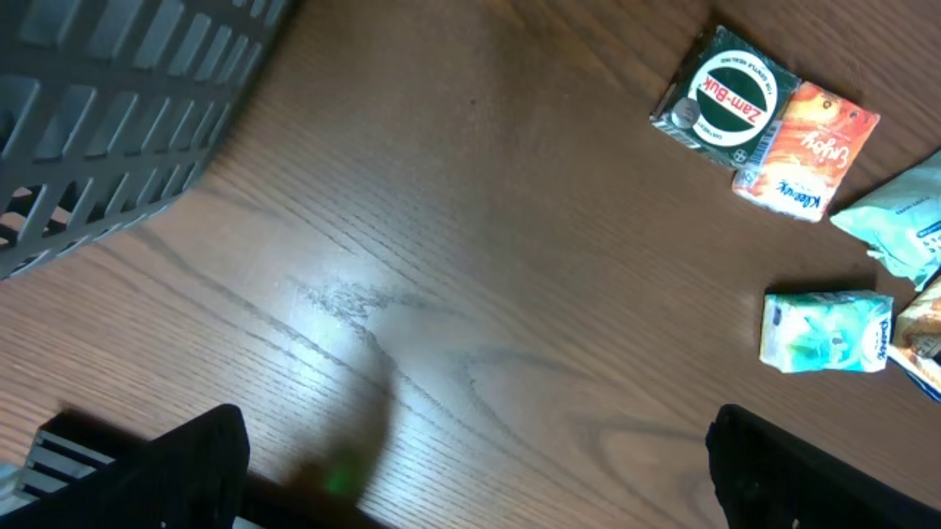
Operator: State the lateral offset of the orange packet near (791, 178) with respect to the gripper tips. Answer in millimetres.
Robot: right by 198
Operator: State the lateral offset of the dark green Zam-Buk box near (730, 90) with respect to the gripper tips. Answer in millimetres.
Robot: right by 156
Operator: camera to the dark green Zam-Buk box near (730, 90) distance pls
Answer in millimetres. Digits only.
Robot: 287
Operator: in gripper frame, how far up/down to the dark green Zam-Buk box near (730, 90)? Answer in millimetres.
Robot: up by 41
